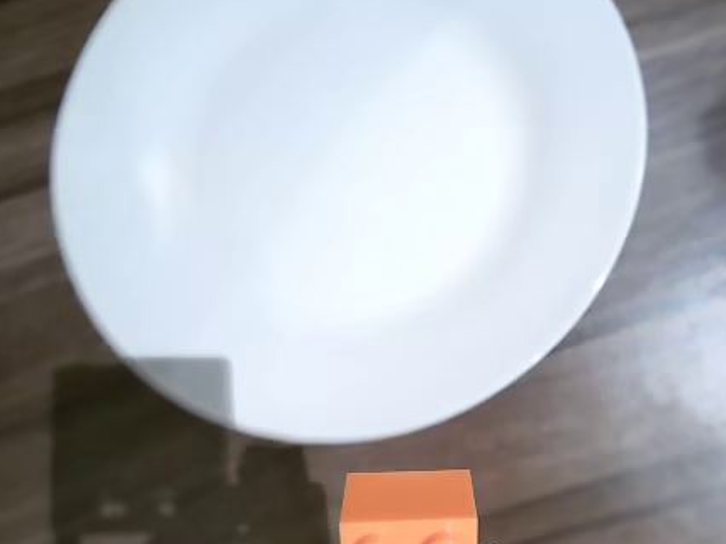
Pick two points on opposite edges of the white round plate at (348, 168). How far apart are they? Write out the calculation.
Actual size ≈ 18.8 cm
Edges: (51, 177), (643, 177)
Size in the image = 643 - 51 = 592 px
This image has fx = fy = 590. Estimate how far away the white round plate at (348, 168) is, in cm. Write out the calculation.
Depth = focal length · actual size / size in the image = 590 · 18.8 / 592 = 18.7 cm
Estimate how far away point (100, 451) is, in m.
0.207
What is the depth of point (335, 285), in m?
0.193
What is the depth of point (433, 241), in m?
0.193
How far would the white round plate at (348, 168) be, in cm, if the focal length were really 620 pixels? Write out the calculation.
Depth = focal length · actual size / size in the image = 620 · 18.8 / 592 = 19.7 cm
